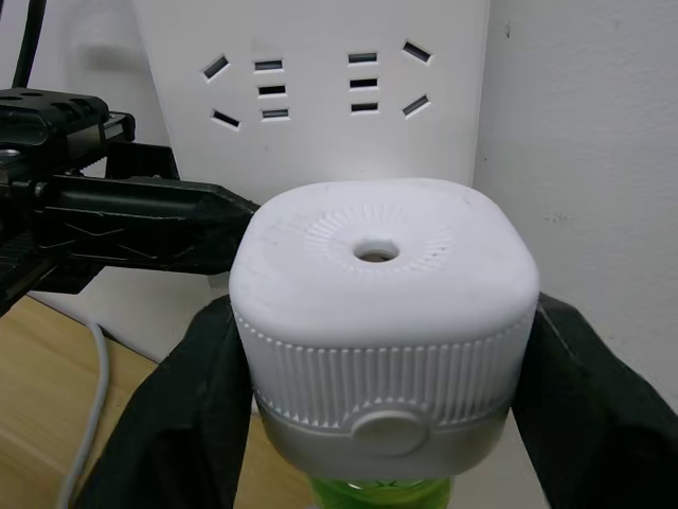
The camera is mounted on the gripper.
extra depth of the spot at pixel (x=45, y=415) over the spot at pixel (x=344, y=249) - 244 mm.
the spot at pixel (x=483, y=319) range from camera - 64 mm.
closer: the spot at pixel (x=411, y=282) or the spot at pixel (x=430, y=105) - The spot at pixel (x=411, y=282).
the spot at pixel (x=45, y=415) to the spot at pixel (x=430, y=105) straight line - 374 mm.
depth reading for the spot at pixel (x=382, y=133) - 113 mm.
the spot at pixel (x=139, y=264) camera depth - 121 mm.
